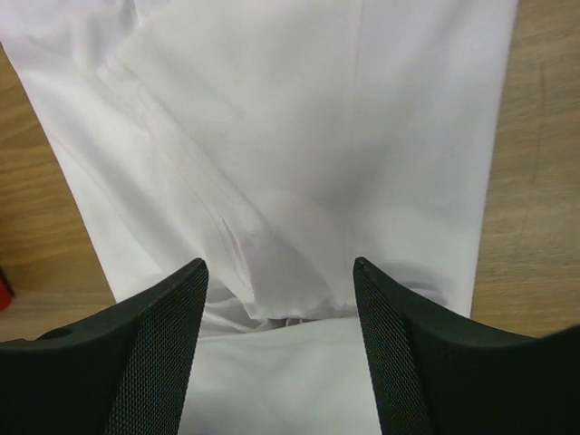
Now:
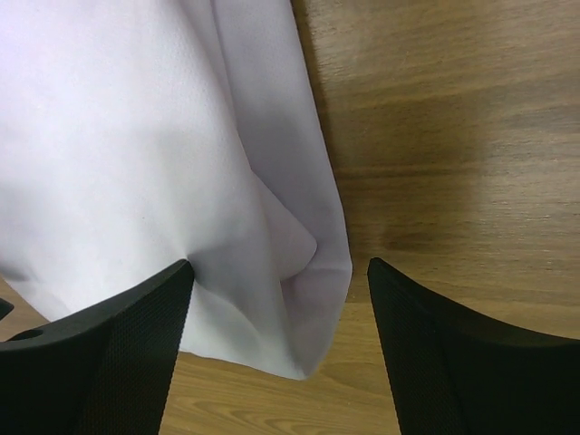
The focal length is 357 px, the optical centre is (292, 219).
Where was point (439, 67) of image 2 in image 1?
out of view
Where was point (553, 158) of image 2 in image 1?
out of view
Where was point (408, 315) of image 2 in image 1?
on the gripper
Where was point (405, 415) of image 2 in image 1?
on the gripper
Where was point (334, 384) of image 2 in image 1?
out of view
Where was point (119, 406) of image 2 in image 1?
on the gripper
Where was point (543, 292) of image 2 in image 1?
out of view
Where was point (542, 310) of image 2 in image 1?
out of view
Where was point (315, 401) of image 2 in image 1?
out of view
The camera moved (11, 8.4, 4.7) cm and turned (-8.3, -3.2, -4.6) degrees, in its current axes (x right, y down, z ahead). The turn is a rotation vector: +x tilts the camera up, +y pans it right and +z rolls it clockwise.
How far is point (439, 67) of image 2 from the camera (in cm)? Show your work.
In image 1: out of view, so can't triangulate
Depth ≈ 11.9 cm
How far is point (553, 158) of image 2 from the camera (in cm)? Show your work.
In image 1: out of view, so can't triangulate
Depth ≈ 12.1 cm
